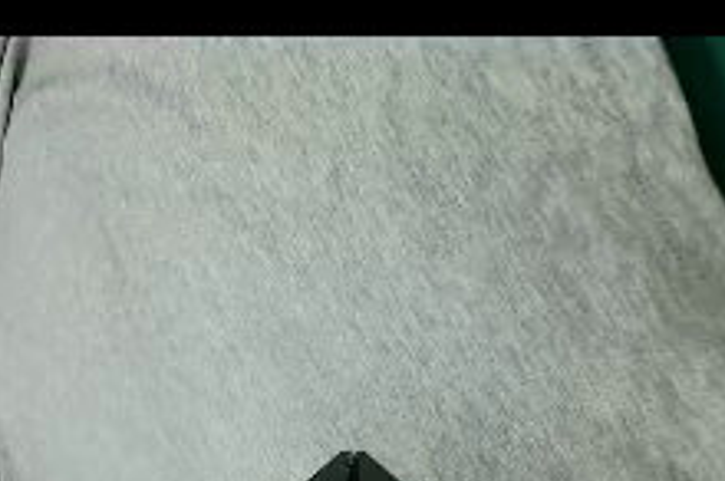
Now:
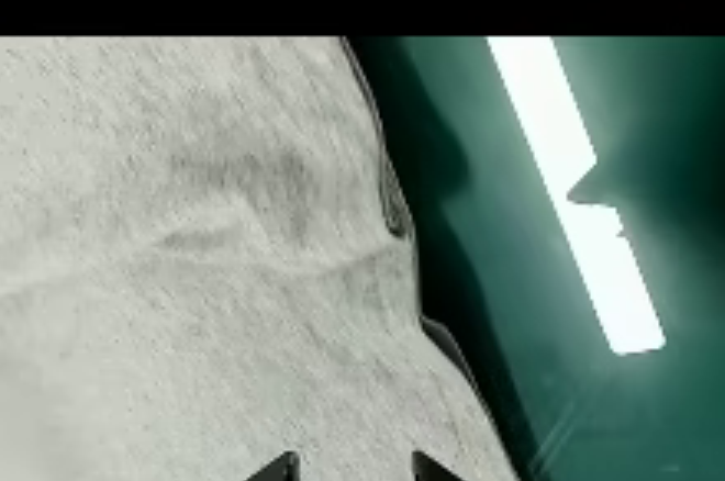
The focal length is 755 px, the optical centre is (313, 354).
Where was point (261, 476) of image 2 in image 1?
on the gripper
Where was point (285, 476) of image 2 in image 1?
on the gripper
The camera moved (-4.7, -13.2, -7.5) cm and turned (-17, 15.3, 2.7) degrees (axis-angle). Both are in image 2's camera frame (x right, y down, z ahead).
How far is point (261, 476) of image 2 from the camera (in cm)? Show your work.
Match in image 1: it moves with the camera, so can't triangulate
Depth ≈ 15.0 cm
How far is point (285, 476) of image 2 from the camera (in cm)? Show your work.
Match in image 1: it moves with the camera, so can't triangulate
Depth ≈ 15.0 cm
